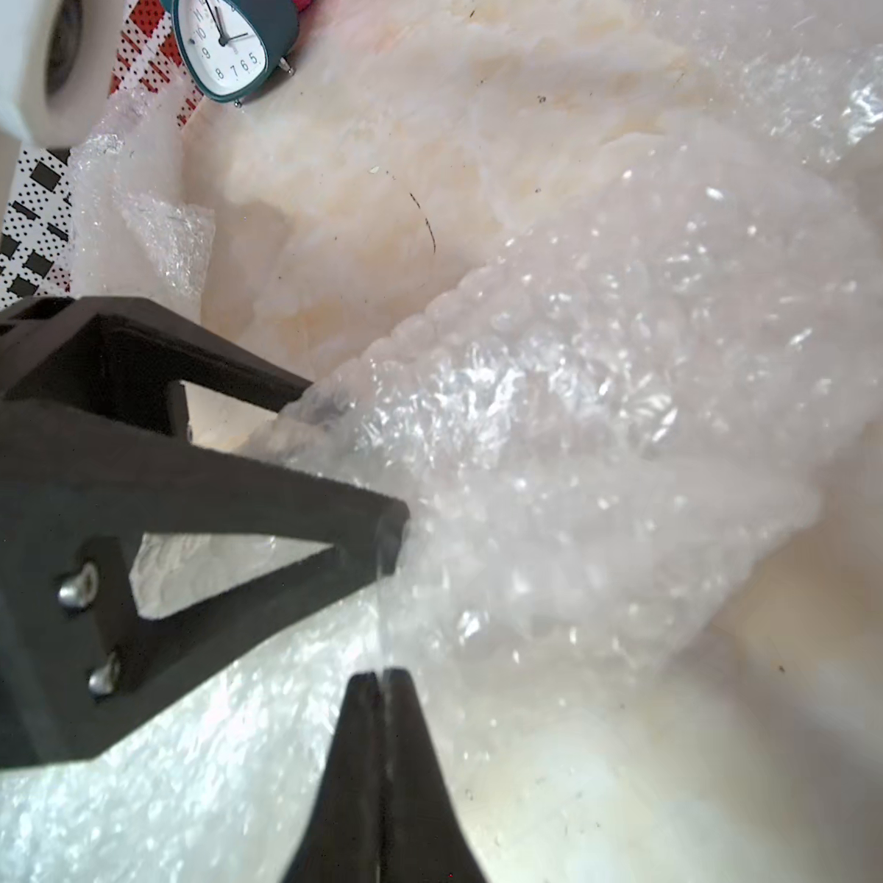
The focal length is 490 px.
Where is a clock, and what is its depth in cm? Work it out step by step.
Position in the image: (235, 38)
Edge pixels: (180, 51), (288, 51)
Size in the image = 288 - 180 = 108 px
True size ~ 9.1 cm
Distance = focal length * true size / size in the image = 490 * 9.1 / 108 = 41.3 cm
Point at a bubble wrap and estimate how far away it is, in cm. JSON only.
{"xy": [142, 237], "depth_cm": 32.6}
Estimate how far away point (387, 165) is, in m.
0.29
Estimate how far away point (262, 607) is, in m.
0.11
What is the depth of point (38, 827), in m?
0.13
